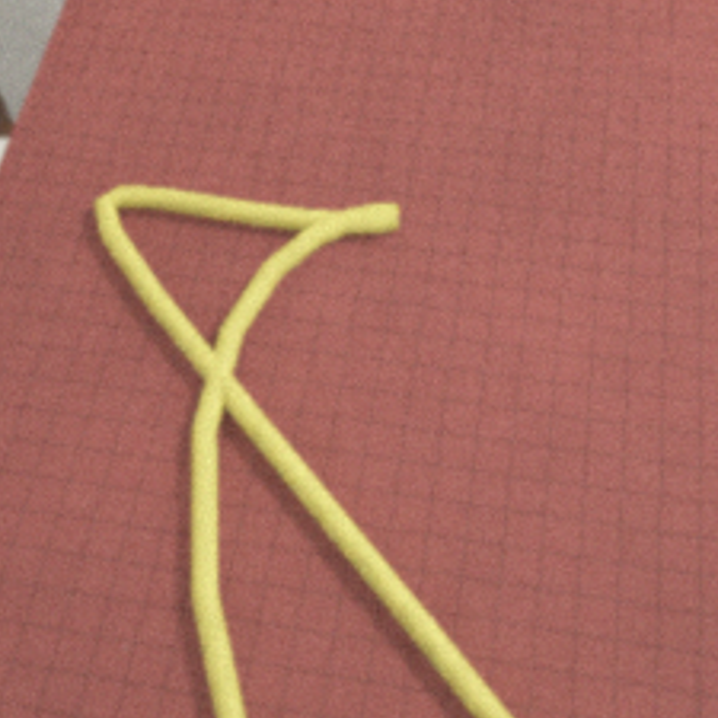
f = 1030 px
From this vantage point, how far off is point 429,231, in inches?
11.8 in.

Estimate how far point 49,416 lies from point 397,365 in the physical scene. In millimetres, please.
94 mm.

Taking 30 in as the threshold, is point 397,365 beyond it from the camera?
No.

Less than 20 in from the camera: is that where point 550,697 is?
Yes.

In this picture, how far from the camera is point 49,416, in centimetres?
27.4 cm.

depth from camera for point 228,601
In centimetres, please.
24.9 cm.

